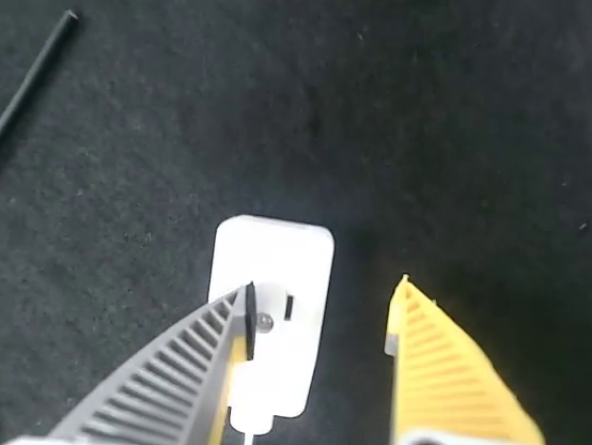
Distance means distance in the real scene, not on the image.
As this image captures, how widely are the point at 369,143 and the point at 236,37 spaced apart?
0.05 meters

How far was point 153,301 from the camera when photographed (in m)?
0.14

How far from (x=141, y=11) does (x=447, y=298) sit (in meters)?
0.12

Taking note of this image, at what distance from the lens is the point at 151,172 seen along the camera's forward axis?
0.14m

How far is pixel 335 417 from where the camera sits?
143 millimetres

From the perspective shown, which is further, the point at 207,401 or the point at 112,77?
the point at 112,77

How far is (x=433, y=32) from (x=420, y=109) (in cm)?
2.1

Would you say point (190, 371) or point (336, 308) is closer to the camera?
point (190, 371)

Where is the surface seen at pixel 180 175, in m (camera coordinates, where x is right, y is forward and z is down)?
(-0.034, 0.141, -0.014)

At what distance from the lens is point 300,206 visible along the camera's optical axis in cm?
14.0

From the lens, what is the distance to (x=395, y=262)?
139 millimetres

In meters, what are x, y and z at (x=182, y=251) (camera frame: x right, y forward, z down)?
(-0.034, 0.142, 0.009)

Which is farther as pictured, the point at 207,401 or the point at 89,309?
the point at 89,309

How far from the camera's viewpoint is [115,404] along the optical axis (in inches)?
3.30

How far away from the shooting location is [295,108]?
0.453ft

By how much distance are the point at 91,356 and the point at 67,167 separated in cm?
5.8

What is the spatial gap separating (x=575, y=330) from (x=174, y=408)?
11.2cm

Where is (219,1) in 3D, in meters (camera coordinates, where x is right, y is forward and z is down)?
(-0.022, 0.137, -0.062)

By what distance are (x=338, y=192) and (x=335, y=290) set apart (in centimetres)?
2.8

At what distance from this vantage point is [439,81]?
13.6 cm

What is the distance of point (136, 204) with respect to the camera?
142 mm
